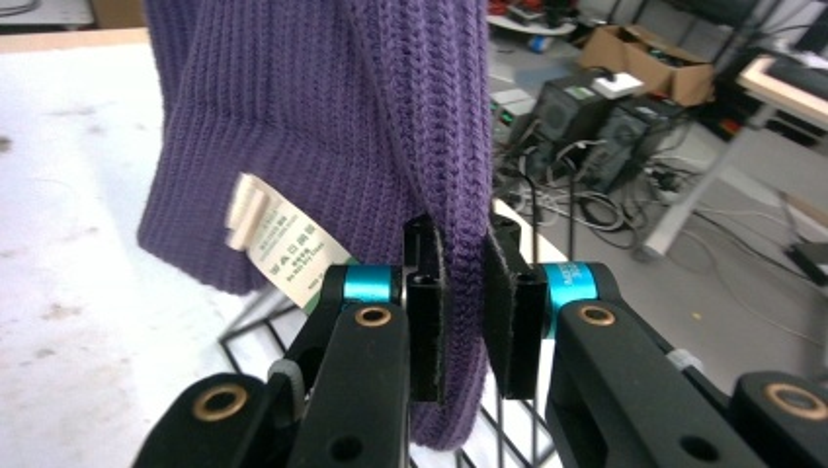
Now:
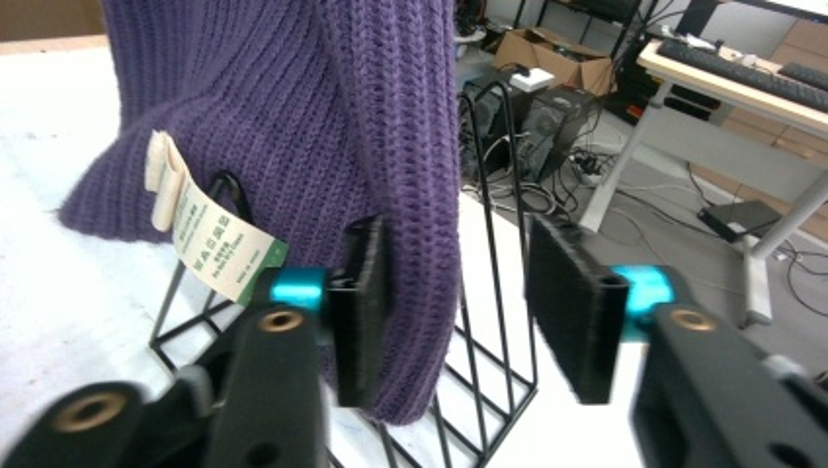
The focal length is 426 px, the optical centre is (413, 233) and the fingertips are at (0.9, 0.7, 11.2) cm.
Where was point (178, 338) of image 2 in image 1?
[242, 337]
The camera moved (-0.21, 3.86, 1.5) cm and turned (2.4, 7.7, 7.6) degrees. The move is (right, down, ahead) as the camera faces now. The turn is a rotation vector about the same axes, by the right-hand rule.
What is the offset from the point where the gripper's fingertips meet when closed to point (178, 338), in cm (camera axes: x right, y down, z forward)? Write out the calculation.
Match in image 1: (242, 337)
Lens distortion: small
Corrected for the turn = (242, 337) rotated by (-2.4, -7.7, -7.6) degrees = (187, 391)
Parallax in y = 391 - 338 = 53 px
Pixels from centre = 391 - 233 = 158 px
Depth = (focal length * move down - pixels from centre * move ahead) / parallax = (426 * 3.86 - 158 * 1.5) / 53 = (1644.36 - 237) / 53 = 1407.36 / 53 = 26.6 cm
Right of the camera: about -14.8 cm
Down from the camera: about 6.7 cm
From the fingertips = (right, down, depth) - fingertips = (-14.8, 6.7, 26.6) - (0.9, 0.7, 11.2) = (-15.7, 6.0, 15.4) cm
If I closed now, would that point be between the fingertips? no
